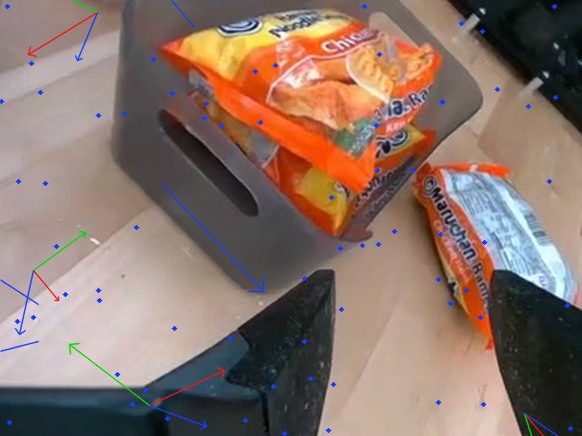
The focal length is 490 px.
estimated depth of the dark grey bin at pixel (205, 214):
23.3 cm.
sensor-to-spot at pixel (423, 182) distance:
33.3 cm.
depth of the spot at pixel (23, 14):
27.9 cm.
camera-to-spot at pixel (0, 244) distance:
22.0 cm.
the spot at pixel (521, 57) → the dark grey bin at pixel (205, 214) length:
48.5 cm.
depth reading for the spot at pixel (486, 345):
31.1 cm.
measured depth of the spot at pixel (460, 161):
40.7 cm.
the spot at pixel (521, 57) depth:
54.8 cm.
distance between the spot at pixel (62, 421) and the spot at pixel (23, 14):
29.8 cm.
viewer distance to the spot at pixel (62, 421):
3.9 cm.
